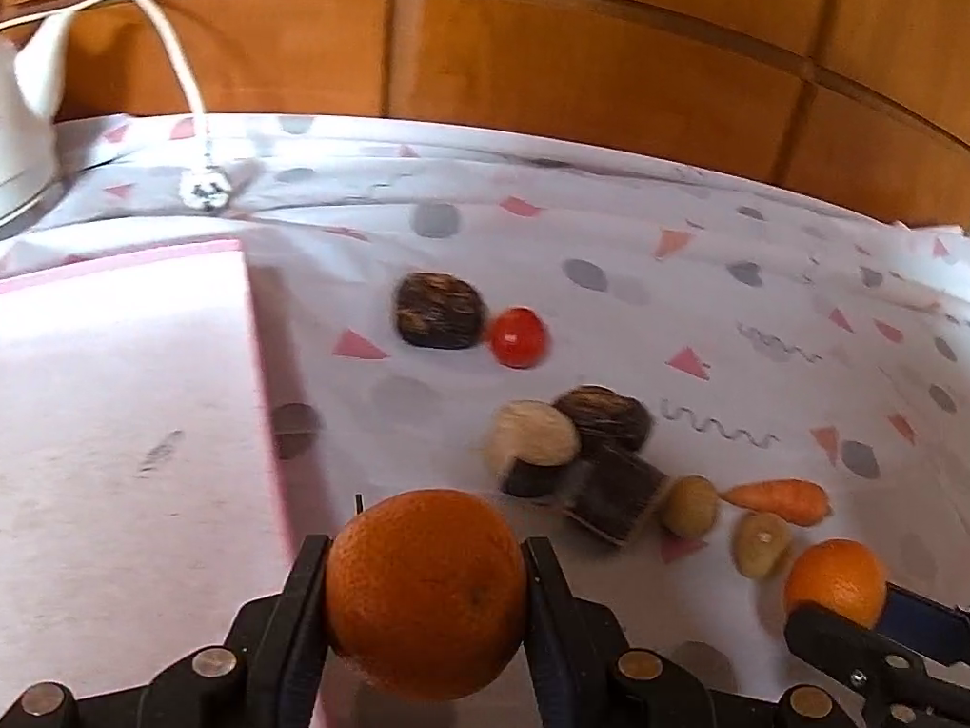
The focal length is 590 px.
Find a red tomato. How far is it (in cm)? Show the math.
Location: (521, 340)
Endpoints: (504, 310), (532, 366)
Size in the image = sqrt((532 - 504)^2 + (366 - 310)^2) = 63 px
Real size: about 2.9 cm
Distance = focal length * real size / size in the image = 590 * 2.9 / 63 = 27.2 cm
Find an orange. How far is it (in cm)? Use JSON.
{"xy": [425, 576], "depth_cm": 9.2}
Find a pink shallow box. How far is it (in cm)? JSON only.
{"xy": [60, 499], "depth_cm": 19.0}
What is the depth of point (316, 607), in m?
0.096
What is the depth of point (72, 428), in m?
0.215
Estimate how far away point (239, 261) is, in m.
0.271
